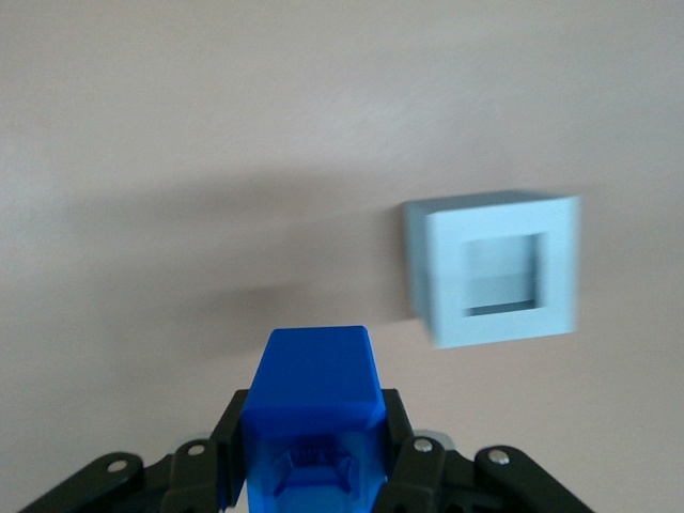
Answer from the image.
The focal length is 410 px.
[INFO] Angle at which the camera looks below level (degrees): 78
